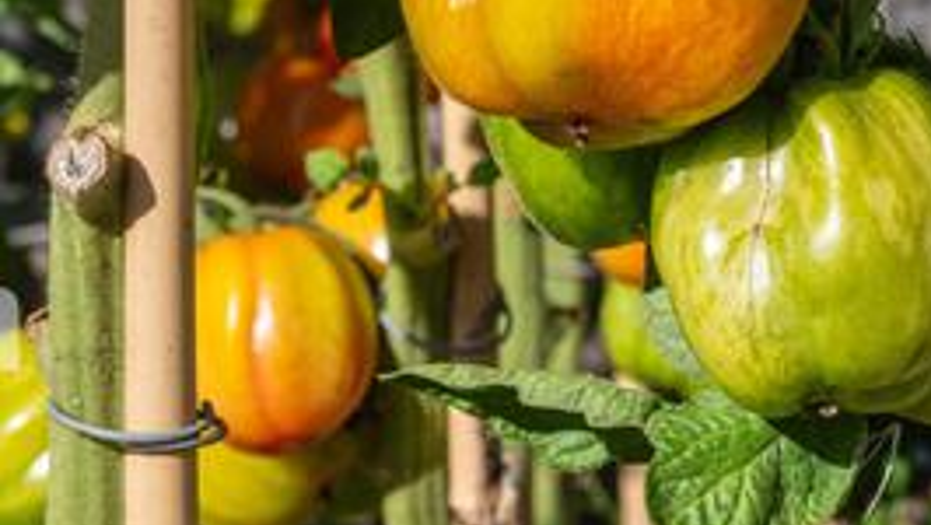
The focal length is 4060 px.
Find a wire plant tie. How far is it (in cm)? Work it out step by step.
Position in the image: (148, 439)
Endpoints: (50, 414), (225, 435)
Size in the image = √((225 − 50)² + (435 − 414)²) = 176 px
True size ≈ 3.3 cm
Depth = focal length × true size ÷ size in the image = 4060 × 3.3 ÷ 176 = 76.1 cm
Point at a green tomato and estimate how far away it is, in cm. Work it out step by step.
Position in the image: (824, 243)
Endpoints: (740, 404), (911, 75)
Size in the image = √((911 − 740)² + (404 − 75)²) = 371 px
True size ≈ 6.7 cm
Depth = focal length × true size ÷ size in the image = 4060 × 6.7 ÷ 371 = 73.3 cm
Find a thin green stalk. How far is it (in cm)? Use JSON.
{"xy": [407, 348], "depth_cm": 95.9}
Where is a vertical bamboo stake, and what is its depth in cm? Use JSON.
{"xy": [470, 428], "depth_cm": 97.8}
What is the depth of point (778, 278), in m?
0.731
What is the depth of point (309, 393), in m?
0.901
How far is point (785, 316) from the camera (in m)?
0.728
